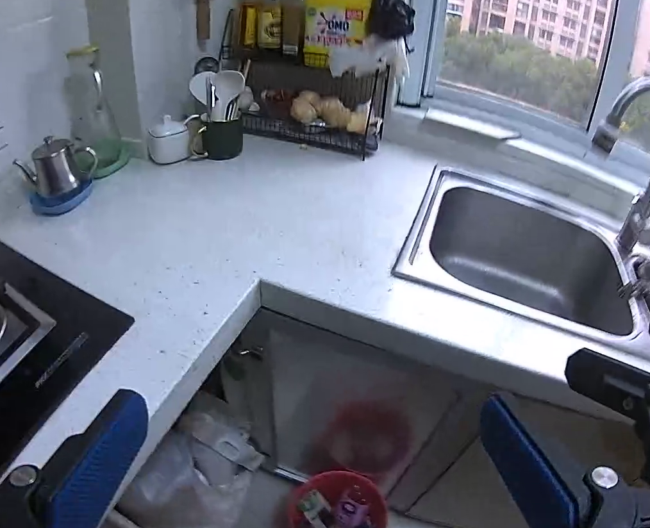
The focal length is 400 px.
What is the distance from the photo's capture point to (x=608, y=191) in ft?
2.381

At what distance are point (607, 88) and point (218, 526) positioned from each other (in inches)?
53.81

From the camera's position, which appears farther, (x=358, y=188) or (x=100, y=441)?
(x=358, y=188)

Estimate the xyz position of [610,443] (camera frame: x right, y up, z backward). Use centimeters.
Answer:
(43.4, -26.3, -43.0)

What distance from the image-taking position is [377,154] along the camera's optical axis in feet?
2.707

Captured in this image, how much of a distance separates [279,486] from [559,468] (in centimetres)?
104.5

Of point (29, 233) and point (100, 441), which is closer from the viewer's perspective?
point (100, 441)

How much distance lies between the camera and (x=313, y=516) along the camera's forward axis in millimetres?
777

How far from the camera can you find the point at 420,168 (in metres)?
0.792

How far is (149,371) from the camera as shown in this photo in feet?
1.229

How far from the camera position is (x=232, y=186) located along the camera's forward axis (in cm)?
67.4

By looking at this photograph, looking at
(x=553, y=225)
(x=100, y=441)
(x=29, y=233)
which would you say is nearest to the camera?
(x=100, y=441)

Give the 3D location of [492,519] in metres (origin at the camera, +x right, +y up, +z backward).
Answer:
(0.411, -0.606, -0.736)

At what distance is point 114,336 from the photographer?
0.398 metres

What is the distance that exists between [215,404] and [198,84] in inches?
26.67

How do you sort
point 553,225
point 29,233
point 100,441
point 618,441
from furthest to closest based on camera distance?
1. point 553,225
2. point 29,233
3. point 618,441
4. point 100,441

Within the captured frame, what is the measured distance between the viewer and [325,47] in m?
0.721

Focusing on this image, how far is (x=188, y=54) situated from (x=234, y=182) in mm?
349

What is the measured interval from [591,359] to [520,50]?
906 millimetres

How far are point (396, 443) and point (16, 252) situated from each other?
733 mm

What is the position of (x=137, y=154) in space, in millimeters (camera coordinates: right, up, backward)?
(-401, 240, -756)

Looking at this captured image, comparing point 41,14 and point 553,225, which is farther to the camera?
point 553,225

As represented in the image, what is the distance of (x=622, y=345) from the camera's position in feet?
1.435
